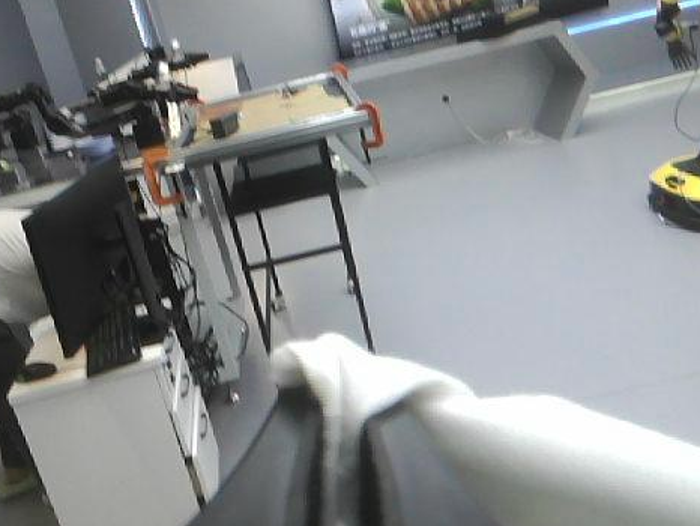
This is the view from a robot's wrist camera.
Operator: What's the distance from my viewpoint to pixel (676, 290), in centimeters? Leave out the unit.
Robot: 286.4
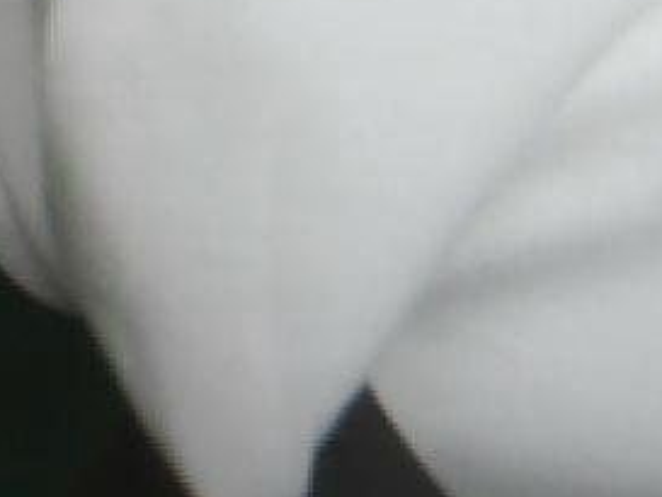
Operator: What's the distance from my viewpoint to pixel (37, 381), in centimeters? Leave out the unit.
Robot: 18.1
